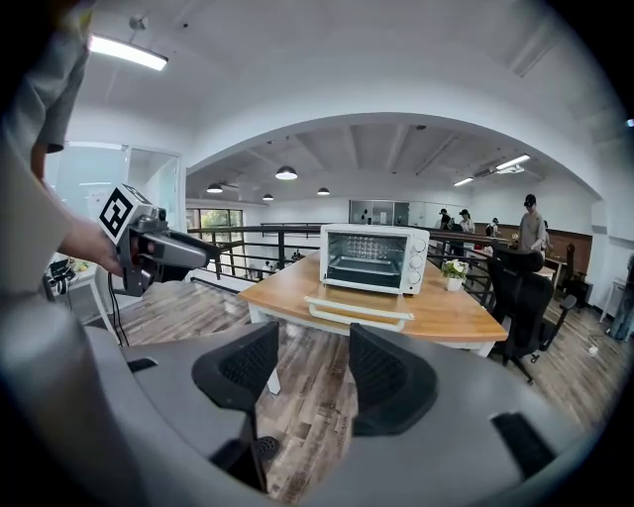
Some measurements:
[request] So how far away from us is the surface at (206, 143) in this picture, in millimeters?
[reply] about 1865 mm
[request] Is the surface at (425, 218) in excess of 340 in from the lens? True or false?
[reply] false
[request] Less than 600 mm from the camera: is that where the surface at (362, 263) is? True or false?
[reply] false
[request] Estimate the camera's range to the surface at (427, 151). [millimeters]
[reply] about 3366 mm
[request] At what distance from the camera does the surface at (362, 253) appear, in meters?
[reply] about 0.82 m
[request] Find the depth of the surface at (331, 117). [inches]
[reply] about 50 in
